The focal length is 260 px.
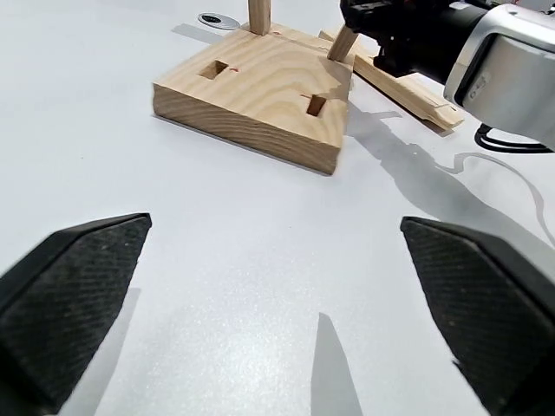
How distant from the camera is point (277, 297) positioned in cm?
13.8

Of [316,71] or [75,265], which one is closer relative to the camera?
[75,265]

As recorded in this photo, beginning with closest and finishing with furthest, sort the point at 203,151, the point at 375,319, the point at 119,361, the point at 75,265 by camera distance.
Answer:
the point at 75,265 < the point at 119,361 < the point at 375,319 < the point at 203,151

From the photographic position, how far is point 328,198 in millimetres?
196

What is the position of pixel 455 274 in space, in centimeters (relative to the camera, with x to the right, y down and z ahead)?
(4.8, 1.5, 7.0)

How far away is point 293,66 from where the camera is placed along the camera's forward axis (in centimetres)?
27.2

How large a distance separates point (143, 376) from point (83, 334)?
51mm

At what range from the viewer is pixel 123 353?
0.352 feet

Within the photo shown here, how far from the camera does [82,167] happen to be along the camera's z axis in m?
0.165

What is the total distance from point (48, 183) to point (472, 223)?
30.0 centimetres

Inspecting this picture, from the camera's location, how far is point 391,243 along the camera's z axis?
18.2cm

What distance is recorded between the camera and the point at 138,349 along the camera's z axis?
0.109m

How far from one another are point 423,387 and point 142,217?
0.477ft

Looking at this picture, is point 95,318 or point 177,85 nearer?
point 95,318

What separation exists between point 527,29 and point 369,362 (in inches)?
8.54

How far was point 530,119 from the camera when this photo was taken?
173mm

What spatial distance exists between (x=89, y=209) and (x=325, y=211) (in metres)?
0.145

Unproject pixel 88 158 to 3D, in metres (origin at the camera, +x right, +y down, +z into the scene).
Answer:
(-0.123, -0.038, 0.171)

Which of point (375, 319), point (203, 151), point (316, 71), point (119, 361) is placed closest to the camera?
point (119, 361)

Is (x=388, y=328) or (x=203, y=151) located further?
(x=203, y=151)

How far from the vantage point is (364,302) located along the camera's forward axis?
14.7 centimetres

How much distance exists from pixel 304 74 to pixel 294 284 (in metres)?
0.219

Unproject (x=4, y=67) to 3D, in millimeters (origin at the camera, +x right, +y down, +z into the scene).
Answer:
(-231, -127, 214)
